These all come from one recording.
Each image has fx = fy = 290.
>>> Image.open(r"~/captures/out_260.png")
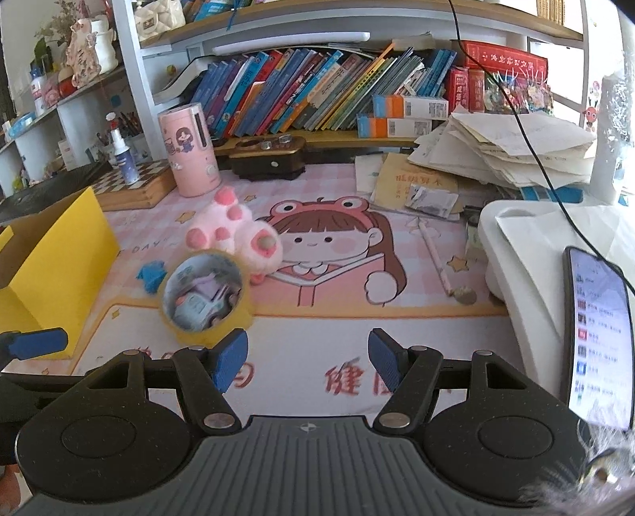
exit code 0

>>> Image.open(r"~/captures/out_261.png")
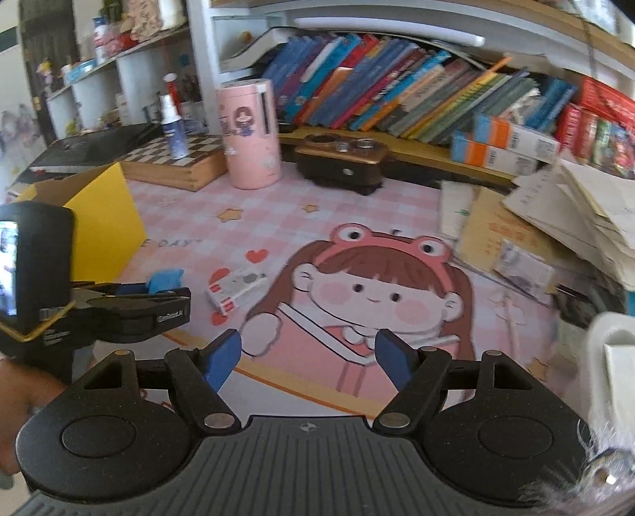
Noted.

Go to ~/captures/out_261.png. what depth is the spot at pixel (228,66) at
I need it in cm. 46.6 cm
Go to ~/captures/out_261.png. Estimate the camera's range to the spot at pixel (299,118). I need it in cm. 53.9 cm
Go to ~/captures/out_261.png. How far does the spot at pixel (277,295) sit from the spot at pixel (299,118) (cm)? 40.4 cm
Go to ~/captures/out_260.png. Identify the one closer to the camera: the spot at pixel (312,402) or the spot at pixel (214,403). the spot at pixel (214,403)
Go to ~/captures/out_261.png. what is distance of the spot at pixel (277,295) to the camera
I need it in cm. 27.6 cm
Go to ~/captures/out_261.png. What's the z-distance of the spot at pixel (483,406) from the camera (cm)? 5.6 cm
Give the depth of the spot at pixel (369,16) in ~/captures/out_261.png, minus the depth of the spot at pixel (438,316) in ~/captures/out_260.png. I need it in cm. 18.6 cm
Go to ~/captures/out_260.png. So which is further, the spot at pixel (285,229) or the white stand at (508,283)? the spot at pixel (285,229)
